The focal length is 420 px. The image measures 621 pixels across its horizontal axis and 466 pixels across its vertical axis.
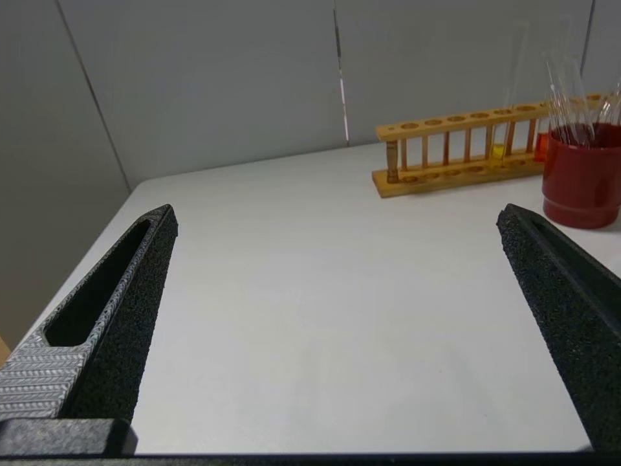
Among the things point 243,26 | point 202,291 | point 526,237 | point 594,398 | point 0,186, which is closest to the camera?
point 594,398

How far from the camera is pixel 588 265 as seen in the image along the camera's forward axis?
0.09 meters

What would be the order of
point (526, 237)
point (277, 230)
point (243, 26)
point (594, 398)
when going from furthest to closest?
1. point (243, 26)
2. point (277, 230)
3. point (526, 237)
4. point (594, 398)

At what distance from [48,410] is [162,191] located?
0.65 meters

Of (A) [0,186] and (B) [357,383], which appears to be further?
(A) [0,186]

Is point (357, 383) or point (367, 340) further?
point (367, 340)

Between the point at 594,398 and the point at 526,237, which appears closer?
the point at 594,398

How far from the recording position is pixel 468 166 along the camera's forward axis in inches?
21.87

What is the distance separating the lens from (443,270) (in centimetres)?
39.9

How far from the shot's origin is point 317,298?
0.39 meters

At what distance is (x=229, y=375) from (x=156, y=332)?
98mm

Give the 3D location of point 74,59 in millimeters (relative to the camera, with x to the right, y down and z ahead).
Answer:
(-381, -279, 663)

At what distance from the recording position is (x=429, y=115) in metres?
0.72

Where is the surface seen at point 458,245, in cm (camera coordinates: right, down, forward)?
(15.2, 1.3, 42.9)

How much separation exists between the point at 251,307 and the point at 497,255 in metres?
0.24

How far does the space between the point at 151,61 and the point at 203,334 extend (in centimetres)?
49.5

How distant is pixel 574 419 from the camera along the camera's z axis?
0.855 ft

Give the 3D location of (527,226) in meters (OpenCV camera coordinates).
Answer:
(0.059, -0.002, 0.113)

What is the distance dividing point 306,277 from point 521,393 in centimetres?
21.3

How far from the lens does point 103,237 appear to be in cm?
56.4

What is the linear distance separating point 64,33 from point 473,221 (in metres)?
0.66

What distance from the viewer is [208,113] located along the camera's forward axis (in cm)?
71.3

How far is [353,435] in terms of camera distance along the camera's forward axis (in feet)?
0.90
